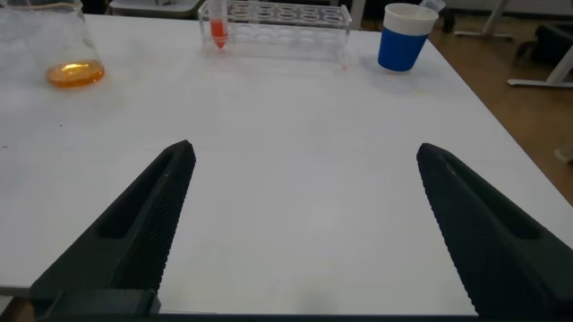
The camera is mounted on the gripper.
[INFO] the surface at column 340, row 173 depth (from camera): 32cm
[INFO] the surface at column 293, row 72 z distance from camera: 47cm
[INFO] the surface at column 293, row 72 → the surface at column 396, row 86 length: 17cm
